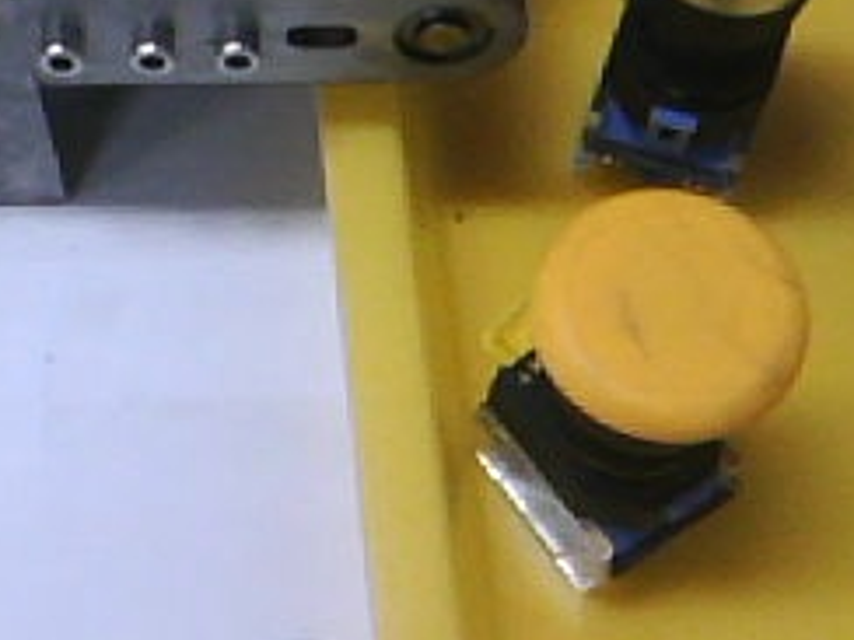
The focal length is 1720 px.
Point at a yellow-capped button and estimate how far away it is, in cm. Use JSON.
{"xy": [666, 302], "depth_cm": 23.7}
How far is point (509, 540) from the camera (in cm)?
30.1
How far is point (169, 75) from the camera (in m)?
0.284
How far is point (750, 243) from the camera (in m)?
0.241
